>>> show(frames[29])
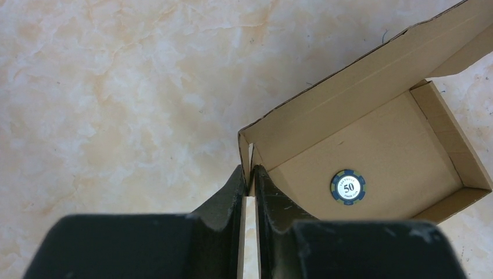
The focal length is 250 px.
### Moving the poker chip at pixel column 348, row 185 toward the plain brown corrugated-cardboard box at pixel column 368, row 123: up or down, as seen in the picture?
Up.

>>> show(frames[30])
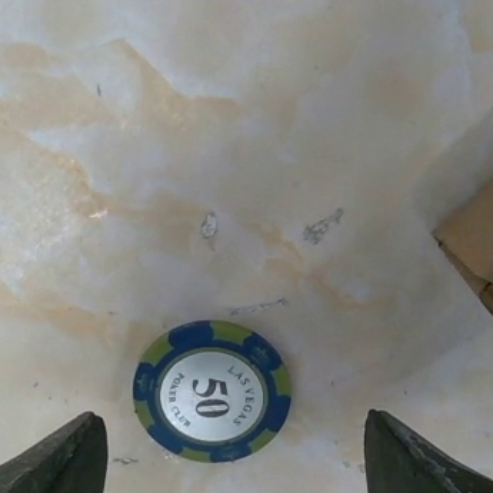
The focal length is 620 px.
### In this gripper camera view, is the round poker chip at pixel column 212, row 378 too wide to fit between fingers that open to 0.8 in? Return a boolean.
True

